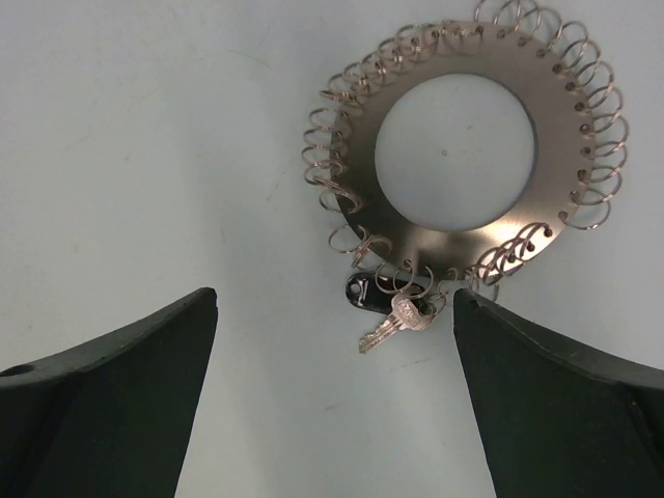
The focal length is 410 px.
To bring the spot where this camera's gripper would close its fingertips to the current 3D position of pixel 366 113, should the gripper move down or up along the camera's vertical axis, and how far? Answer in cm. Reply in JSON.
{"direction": "up", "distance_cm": 9.8}

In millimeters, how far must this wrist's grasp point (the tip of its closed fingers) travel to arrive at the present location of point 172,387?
62

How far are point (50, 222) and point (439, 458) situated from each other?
1.032 feet

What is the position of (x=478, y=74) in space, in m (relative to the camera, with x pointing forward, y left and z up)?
(0.221, -0.078, 0.097)

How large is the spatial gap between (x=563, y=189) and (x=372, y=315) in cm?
12.6

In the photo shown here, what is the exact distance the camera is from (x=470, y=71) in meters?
0.221

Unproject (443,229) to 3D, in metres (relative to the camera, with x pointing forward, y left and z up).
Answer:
(0.231, -0.061, 0.012)

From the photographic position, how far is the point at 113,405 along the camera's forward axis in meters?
0.081

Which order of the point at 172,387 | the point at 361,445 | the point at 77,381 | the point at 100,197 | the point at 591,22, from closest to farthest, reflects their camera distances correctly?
1. the point at 77,381
2. the point at 172,387
3. the point at 591,22
4. the point at 361,445
5. the point at 100,197

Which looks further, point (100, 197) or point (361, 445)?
point (100, 197)

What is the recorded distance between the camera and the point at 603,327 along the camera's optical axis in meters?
0.214

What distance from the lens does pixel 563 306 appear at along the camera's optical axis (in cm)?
21.8

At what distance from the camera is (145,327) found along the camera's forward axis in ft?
0.344

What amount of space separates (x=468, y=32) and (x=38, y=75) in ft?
0.975

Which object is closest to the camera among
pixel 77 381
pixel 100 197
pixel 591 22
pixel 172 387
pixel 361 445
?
pixel 77 381

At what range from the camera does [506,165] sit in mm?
221

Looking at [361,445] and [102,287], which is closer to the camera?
[361,445]

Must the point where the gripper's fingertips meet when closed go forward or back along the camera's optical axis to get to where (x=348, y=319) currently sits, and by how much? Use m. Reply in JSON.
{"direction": "forward", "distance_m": 0.098}

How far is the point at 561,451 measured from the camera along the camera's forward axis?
0.077 m

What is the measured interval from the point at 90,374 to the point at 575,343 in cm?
10.3

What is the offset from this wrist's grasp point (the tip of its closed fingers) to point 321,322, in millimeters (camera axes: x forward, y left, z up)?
(102, 8, -27)

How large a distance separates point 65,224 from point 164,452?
255mm

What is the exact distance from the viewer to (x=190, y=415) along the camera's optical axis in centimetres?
12.3

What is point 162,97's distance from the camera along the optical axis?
0.269m

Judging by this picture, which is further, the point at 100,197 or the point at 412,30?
the point at 100,197

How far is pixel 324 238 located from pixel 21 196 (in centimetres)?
23.9

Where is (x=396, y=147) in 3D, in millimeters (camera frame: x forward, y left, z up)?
(234, -35, 60)
